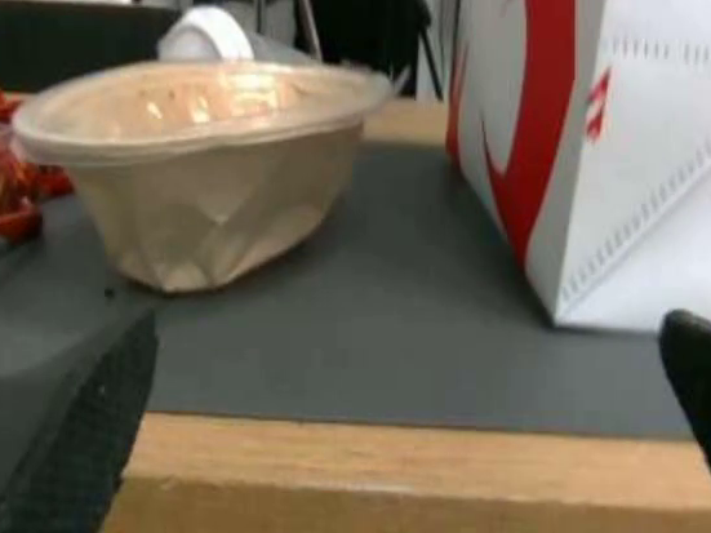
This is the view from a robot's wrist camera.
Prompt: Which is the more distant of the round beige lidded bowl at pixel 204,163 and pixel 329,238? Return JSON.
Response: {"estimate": "pixel 329,238"}

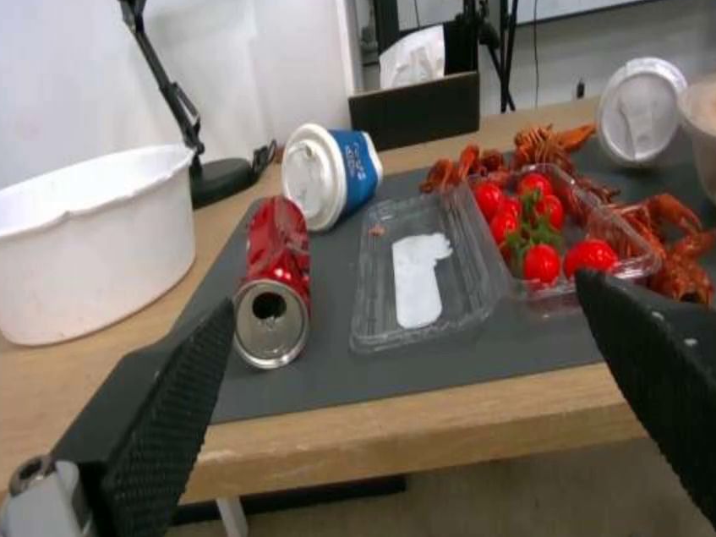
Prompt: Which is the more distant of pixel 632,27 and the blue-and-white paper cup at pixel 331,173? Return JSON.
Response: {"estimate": "pixel 632,27"}

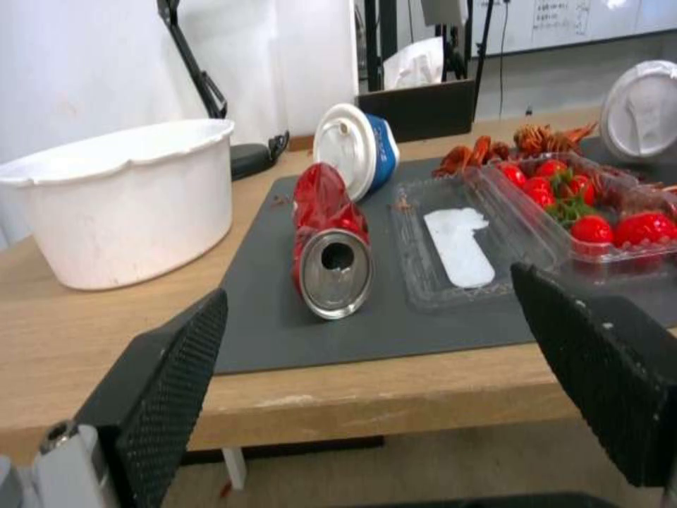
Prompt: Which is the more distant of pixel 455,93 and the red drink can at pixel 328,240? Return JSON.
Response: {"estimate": "pixel 455,93"}

